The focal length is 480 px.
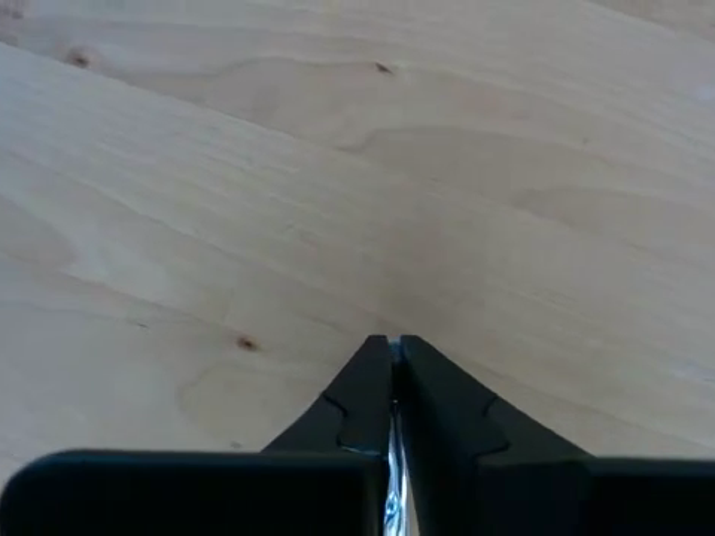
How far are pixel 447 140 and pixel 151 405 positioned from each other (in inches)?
3.34

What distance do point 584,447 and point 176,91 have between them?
0.115 metres

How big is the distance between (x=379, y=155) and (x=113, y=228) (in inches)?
2.28

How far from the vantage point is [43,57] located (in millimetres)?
98

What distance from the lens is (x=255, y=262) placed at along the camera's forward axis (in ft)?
0.332

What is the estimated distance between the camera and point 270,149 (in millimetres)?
99

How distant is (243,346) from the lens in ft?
0.336

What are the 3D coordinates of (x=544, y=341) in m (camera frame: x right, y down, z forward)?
(0.039, 0.016, 0.102)

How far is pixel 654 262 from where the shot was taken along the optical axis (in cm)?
10.1

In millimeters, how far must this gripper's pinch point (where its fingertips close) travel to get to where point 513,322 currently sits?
28

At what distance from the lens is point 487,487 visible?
2.13 inches

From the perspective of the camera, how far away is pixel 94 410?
0.104 metres

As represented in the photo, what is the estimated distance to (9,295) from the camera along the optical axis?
102 millimetres

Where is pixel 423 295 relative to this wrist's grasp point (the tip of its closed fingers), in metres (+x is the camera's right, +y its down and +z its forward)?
(0.006, -0.014, -0.008)

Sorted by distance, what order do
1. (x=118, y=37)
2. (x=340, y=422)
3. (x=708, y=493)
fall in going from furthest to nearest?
(x=118, y=37) → (x=340, y=422) → (x=708, y=493)

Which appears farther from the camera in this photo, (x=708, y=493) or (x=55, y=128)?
(x=55, y=128)

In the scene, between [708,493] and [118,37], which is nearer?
[708,493]

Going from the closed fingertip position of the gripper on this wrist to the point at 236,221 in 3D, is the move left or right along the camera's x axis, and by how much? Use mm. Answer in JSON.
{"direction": "left", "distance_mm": 33}

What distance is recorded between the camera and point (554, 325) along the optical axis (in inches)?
4.01

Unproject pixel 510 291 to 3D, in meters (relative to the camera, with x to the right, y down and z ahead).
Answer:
(0.032, 0.005, 0.101)

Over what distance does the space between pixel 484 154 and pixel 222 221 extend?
0.056m

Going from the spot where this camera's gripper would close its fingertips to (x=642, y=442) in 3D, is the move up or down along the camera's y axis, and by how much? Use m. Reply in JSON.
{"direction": "down", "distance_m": 0.017}

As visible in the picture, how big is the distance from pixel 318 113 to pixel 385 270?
35 mm

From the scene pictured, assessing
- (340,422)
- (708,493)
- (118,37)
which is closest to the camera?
(708,493)

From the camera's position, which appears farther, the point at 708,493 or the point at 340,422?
the point at 340,422

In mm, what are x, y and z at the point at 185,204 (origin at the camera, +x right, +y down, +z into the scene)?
(-36, -13, 100)
